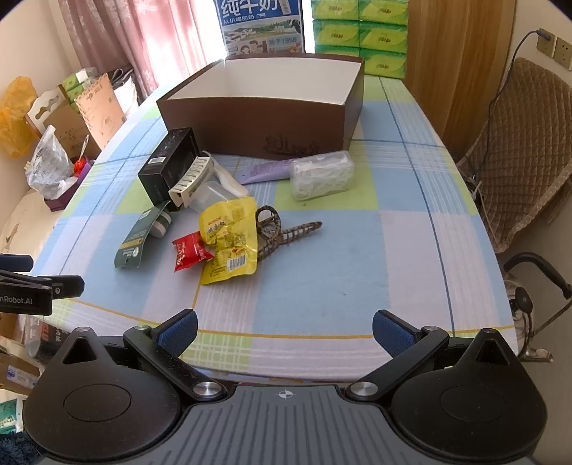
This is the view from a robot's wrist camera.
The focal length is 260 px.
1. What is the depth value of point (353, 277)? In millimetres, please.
About 280mm.
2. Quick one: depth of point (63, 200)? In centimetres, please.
Point (63, 200) sits about 91.3cm away.
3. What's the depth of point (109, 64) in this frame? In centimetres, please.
Somewhere near 132.8cm.
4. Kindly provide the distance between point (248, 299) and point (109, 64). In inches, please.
Just about 86.1in.
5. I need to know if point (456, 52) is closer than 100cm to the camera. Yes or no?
yes
